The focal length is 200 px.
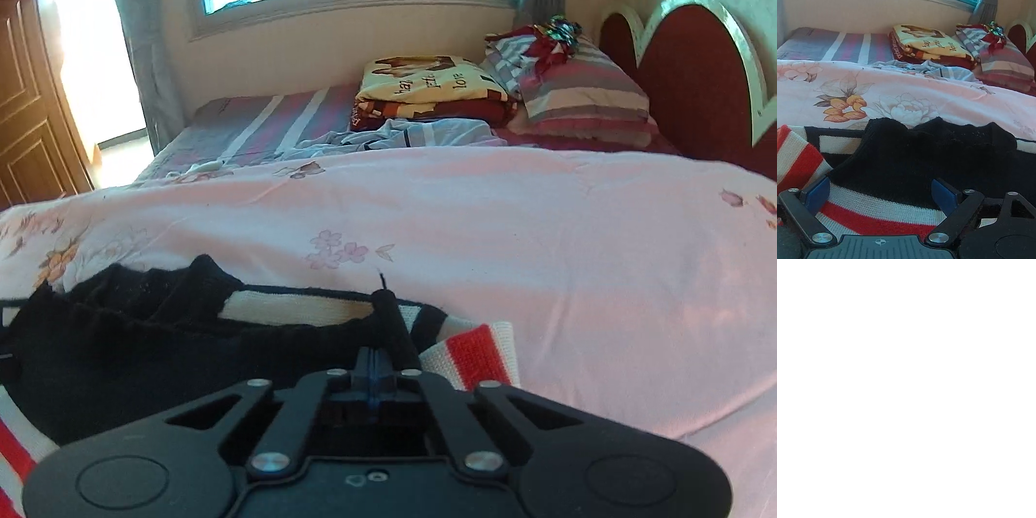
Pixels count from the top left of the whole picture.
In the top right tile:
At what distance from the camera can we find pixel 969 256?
5.1 centimetres

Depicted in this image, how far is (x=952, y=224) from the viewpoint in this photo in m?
0.073

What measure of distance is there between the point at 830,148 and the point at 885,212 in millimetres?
82

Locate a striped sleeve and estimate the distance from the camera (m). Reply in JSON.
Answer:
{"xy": [793, 162], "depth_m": 0.134}

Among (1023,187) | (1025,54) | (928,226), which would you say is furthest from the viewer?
(1025,54)

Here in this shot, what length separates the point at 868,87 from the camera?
29.2cm

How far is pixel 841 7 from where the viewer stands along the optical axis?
135.2cm

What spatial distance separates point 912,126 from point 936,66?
731mm

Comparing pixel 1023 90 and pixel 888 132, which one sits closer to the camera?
pixel 888 132

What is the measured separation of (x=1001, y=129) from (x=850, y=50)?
110.7 cm

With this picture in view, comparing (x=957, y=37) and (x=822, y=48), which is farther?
(x=957, y=37)

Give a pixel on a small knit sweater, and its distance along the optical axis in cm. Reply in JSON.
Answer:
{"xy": [907, 156], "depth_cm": 19.2}

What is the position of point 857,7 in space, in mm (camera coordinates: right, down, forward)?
(-371, -1011, 1378)

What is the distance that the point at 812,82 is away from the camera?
0.899ft

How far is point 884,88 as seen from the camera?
297 mm

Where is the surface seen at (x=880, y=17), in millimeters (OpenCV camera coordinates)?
(-192, -934, 1458)

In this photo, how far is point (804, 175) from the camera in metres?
0.135

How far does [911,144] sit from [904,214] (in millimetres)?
74

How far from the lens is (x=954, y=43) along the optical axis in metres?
1.209
